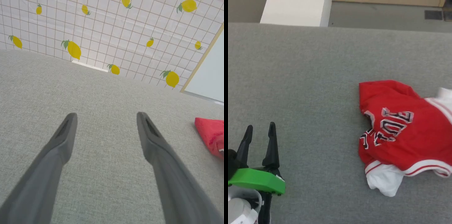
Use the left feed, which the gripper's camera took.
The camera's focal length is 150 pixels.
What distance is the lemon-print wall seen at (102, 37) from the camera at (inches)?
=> 30.6 in from the camera.
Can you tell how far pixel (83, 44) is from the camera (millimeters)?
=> Looks like 803 mm.
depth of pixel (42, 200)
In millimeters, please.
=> 57 mm.
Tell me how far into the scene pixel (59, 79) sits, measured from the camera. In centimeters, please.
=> Roughly 28.6 cm from the viewpoint.
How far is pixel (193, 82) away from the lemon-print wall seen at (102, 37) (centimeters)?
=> My estimate is 72.1 cm.
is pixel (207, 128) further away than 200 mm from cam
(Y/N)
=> Y
